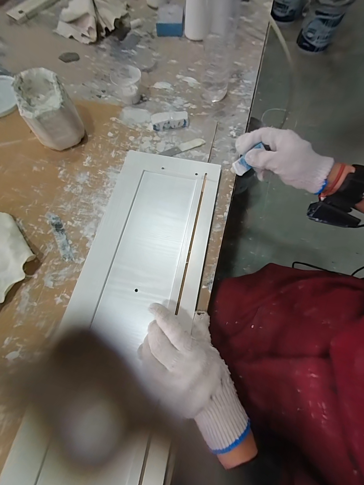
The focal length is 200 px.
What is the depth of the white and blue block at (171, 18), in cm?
53.9
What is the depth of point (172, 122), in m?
0.40
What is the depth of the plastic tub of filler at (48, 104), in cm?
37.9
